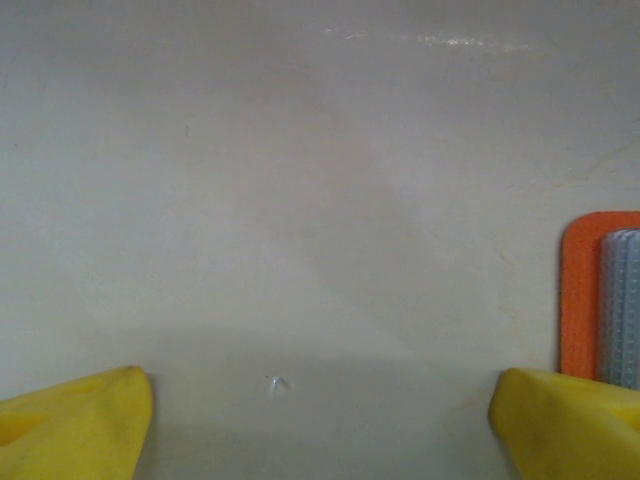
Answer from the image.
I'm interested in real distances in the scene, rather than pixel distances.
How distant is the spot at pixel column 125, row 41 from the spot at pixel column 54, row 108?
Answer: Estimated: 2.5 cm.
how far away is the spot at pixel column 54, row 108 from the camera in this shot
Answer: Estimated at 9.7 cm.
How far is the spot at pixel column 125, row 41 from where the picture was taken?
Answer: The spot at pixel column 125, row 41 sits about 9.6 cm away.
